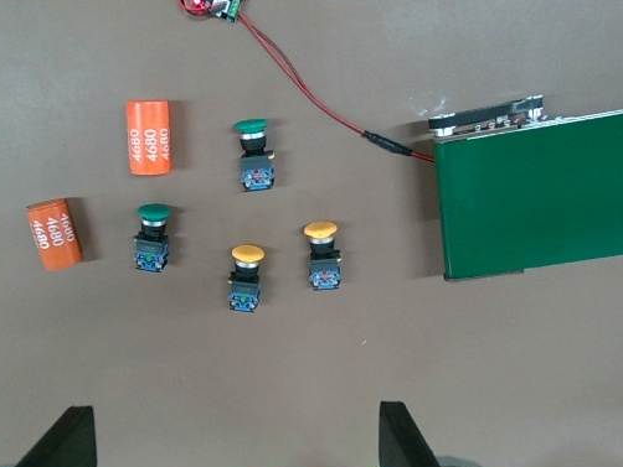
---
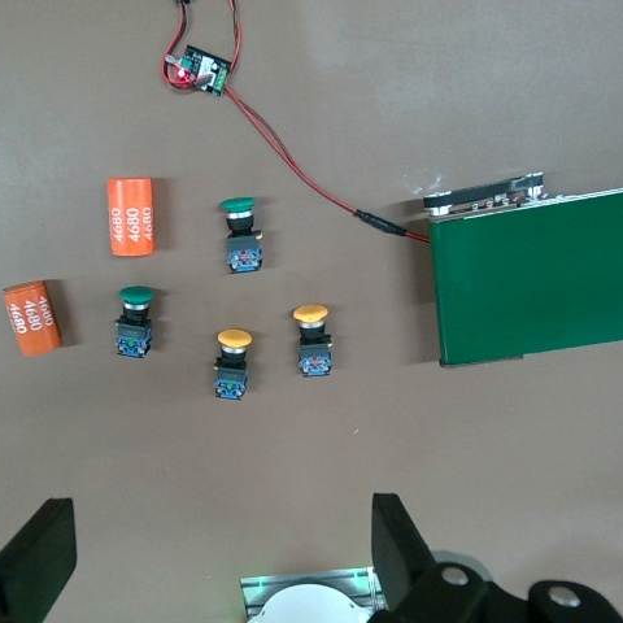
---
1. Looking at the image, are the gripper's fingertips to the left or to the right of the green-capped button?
right
